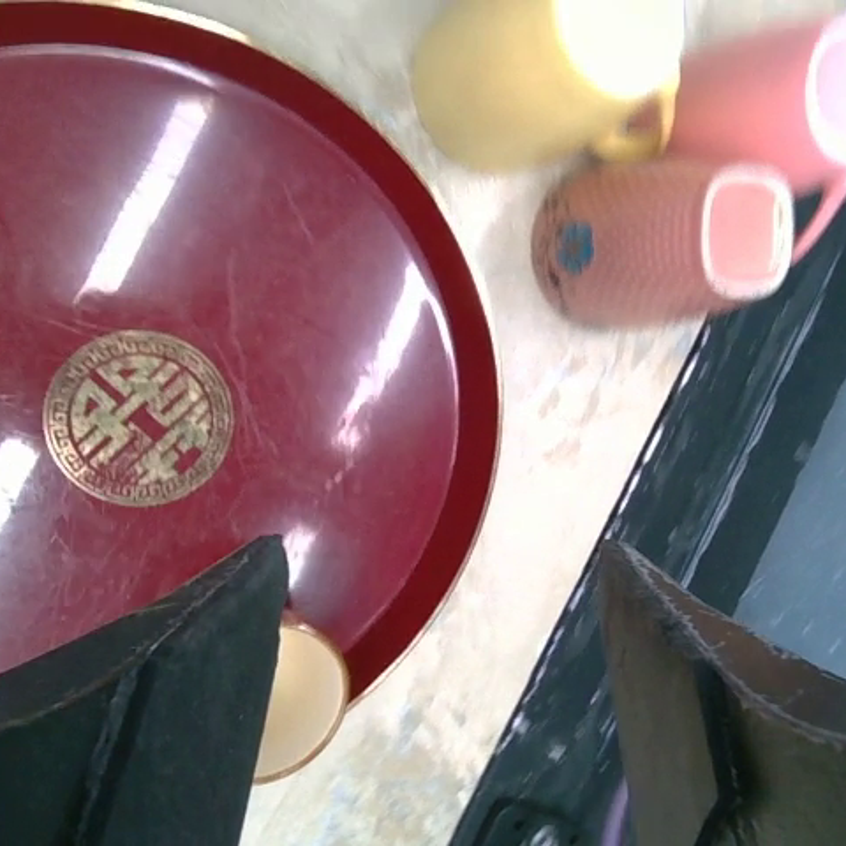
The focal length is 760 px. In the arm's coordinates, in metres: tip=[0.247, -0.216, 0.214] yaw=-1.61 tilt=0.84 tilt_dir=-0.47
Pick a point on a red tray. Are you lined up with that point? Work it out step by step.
Red tray: at (110, 333)
Spot straight below the gripper: (264, 444)
Offset right in the picture ≈ -0.059 m
Offset up in the picture ≈ 0.046 m
Picture right, in the arm's axes = (cos(yaw), sin(yaw)) = (cos(-1.61), sin(-1.61)) = (-0.039, -0.999)
Picture up, in the arm's axes = (-sin(yaw), cos(yaw)) = (0.999, -0.039)
Move = offset right × picture right + offset up × picture up = -0.059 × (-0.039, -0.999) + 0.046 × (0.999, -0.039) = (0.048, 0.057) m
Target = tip + move = (0.247, -0.216) + (0.048, 0.057) = (0.295, -0.159) m
Length of the move = √(0.048² + 0.057²) = 0.075 m
Lined up (within 0.02 m)? 0.075 ≥ 0.02, so no
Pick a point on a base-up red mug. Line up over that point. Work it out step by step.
Base-up red mug: at (785, 101)
Spot straight below the gripper: (264, 444)
Offset right in the picture ≈ 0.199 m
Offset up in the picture ≈ 0.147 m
Picture right, in the arm's axes = (cos(yaw), sin(yaw)) = (cos(-1.61), sin(-1.61)) = (-0.039, -0.999)
Picture up, in the arm's axes = (-sin(yaw), cos(yaw)) = (0.999, -0.039)
Move = offset right × picture right + offset up × picture up = 0.199 × (-0.039, -0.999) + 0.147 × (0.999, -0.039) = (0.139, -0.205) m
Target = tip + move = (0.247, -0.216) + (0.139, -0.205) = (0.386, -0.421) m
Length of the move = √(0.139² + (-0.205)²) = 0.248 m
Lined up to begin with (within 0.02 m)? 0.248 ≥ 0.02, so no
